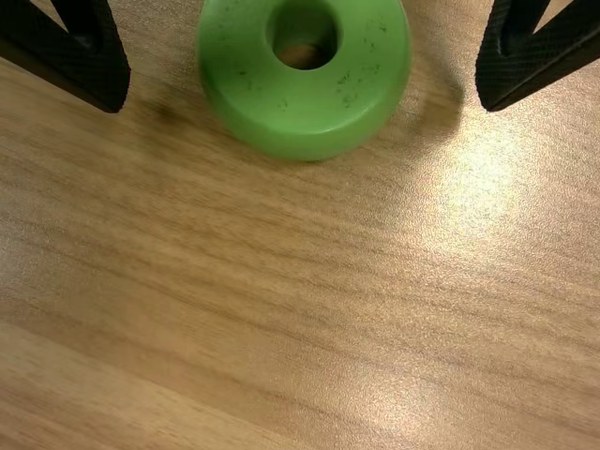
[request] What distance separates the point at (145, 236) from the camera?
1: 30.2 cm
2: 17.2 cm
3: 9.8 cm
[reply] 3
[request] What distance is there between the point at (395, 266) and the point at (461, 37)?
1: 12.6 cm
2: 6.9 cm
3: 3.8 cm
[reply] 2
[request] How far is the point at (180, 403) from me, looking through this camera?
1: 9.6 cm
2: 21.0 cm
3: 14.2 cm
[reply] 1
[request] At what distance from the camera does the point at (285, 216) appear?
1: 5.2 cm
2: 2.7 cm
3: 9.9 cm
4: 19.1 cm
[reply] 3
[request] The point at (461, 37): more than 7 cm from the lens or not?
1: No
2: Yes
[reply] 2
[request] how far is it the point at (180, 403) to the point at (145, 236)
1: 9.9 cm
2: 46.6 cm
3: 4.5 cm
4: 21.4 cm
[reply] 3
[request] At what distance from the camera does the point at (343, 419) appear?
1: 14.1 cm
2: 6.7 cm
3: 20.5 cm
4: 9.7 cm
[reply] 4
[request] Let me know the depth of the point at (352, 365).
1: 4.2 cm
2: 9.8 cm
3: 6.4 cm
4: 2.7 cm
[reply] 2
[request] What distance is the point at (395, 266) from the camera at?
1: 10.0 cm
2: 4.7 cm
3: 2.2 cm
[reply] 1
